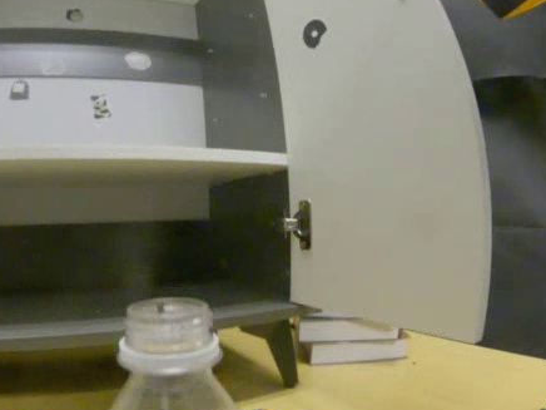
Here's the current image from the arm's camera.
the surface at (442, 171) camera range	0.31 meters
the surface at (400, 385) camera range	0.48 meters
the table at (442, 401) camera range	0.42 meters
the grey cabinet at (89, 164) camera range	0.37 meters
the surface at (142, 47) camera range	0.65 meters
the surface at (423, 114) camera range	0.32 meters
